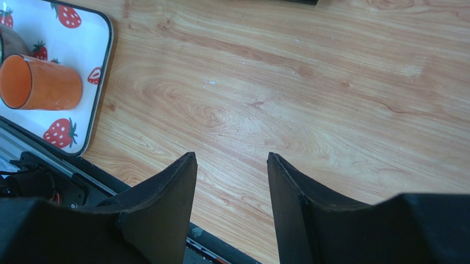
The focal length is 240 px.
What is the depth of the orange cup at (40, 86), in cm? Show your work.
Physical size ≈ 7.9 cm
Edges: (40, 109), (41, 60)
Size in the image = √((41 − 40)² + (109 − 60)²) = 49 px
Distance = focal length × physical size / size in the image = 240 × 7.9 / 49 = 38.7 cm
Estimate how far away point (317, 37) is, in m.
0.29
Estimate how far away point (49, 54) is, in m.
0.47
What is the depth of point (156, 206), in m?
0.08
